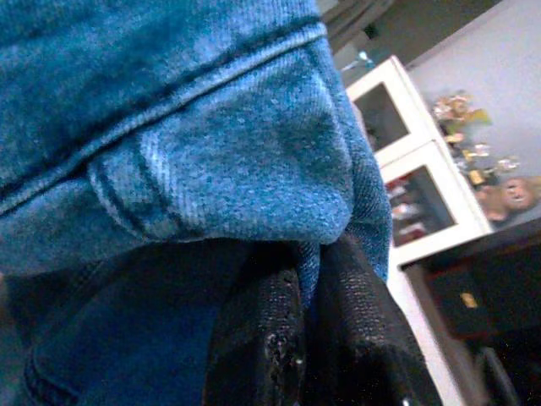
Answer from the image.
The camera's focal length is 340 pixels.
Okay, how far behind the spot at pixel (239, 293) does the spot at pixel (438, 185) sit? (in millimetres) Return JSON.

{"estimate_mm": 1058}

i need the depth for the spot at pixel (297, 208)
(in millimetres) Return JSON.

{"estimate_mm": 66}

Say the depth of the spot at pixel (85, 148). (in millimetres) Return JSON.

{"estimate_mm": 64}

